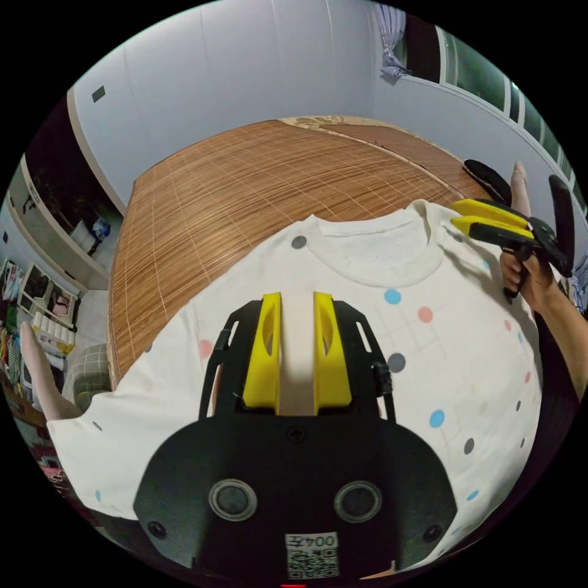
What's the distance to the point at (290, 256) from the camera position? 0.216 m
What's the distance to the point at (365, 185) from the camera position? 0.309 m
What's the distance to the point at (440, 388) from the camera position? 0.138 m
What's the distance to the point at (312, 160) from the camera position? 0.380 m
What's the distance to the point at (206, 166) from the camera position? 0.429 m
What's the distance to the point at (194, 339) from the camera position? 0.172 m
